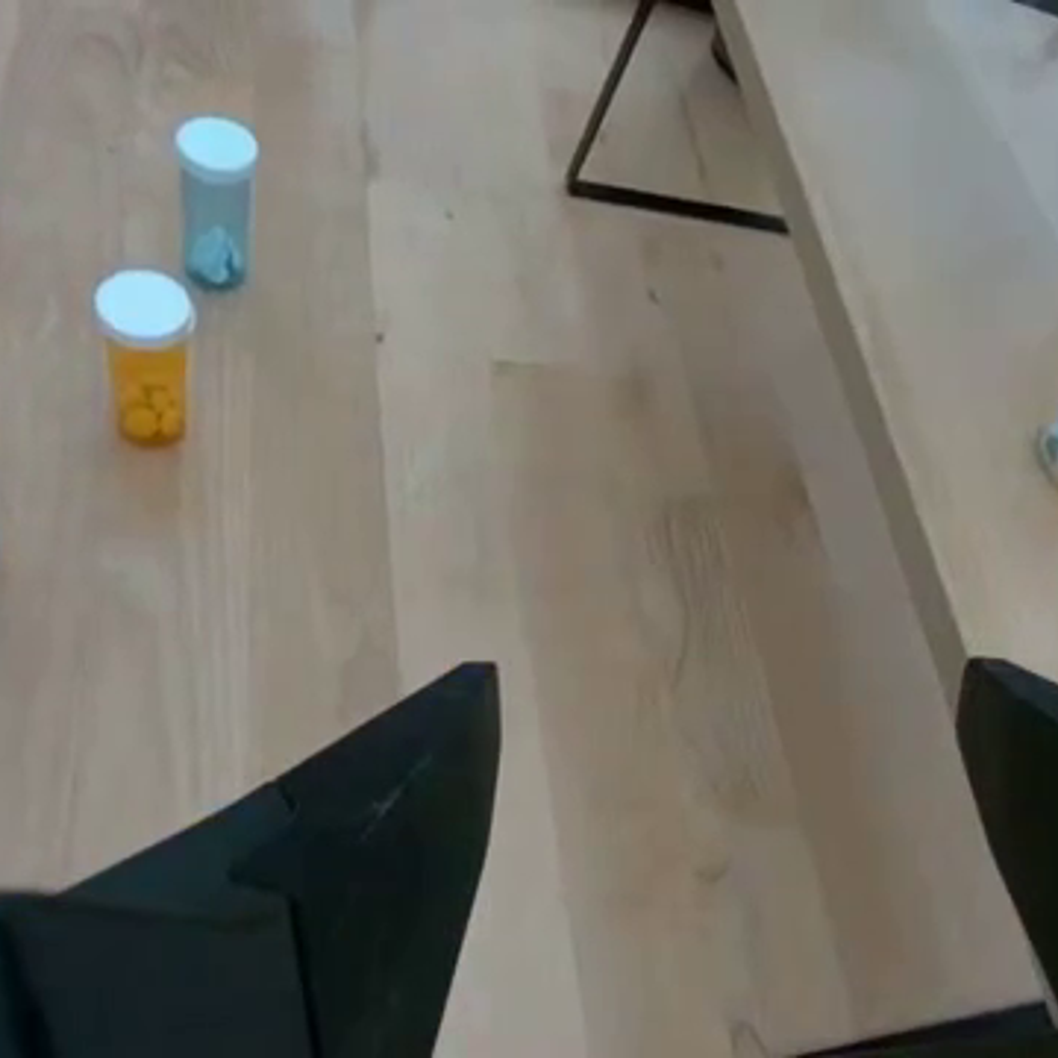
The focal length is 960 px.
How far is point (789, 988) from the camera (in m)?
0.318
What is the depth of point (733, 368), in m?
0.457
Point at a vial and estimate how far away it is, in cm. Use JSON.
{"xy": [216, 148], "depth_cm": 32.6}
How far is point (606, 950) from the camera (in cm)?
30.2
